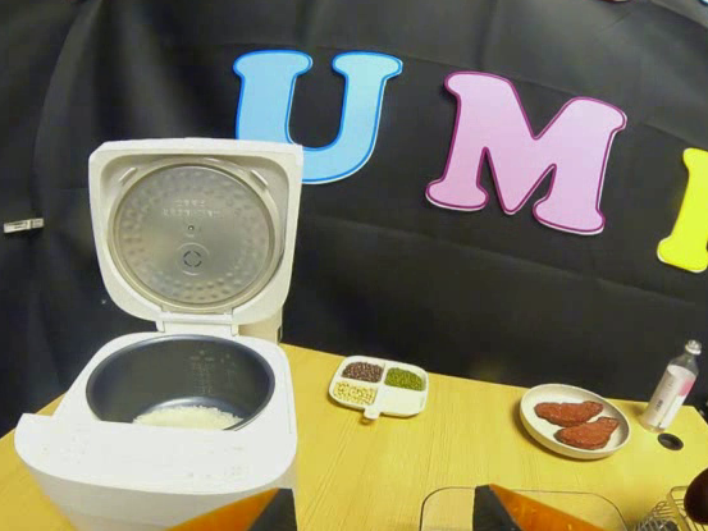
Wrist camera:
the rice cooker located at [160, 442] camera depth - 23.2cm
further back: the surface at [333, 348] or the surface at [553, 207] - The surface at [333, 348]
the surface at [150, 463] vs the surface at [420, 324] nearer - The surface at [150, 463]
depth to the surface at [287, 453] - 25.3cm
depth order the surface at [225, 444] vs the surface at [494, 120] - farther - The surface at [494, 120]
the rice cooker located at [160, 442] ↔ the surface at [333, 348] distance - 59.0cm
